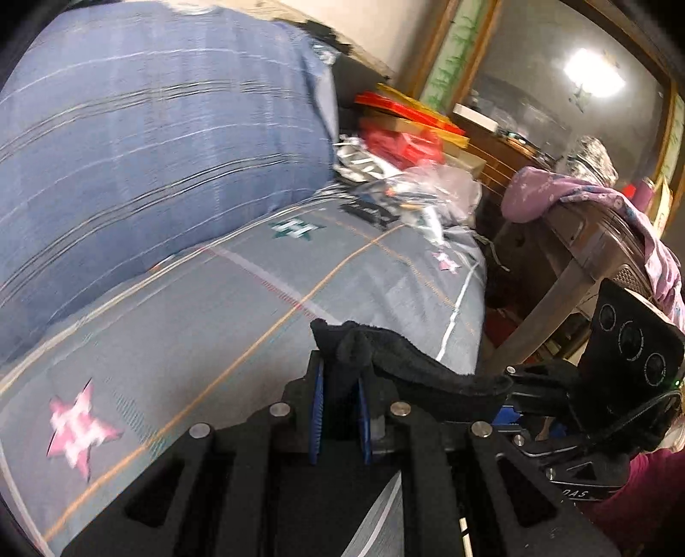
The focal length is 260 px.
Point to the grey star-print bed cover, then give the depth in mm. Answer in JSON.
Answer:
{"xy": [214, 334], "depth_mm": 263}

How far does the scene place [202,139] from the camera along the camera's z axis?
32.5 centimetres

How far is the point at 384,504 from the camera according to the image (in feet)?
0.61

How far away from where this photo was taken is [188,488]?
4.2 cm

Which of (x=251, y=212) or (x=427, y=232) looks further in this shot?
(x=427, y=232)

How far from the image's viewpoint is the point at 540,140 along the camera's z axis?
3.094 feet

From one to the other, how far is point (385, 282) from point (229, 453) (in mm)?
378

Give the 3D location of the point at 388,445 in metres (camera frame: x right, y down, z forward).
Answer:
(0.015, 0.048, 0.069)

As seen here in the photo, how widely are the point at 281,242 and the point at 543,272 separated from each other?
1300 mm

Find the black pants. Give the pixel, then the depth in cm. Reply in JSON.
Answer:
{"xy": [411, 364], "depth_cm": 12.6}

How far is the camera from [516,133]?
99.8cm

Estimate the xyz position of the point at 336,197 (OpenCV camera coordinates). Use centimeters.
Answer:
(-0.8, -23.9, 66.5)

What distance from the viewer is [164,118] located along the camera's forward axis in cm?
25.5

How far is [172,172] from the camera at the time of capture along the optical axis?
30.5 centimetres

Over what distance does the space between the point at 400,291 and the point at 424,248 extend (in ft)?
0.66

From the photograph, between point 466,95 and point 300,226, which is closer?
point 300,226

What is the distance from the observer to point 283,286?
0.35 m

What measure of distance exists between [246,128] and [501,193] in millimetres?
1203

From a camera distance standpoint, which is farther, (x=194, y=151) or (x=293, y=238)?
(x=293, y=238)
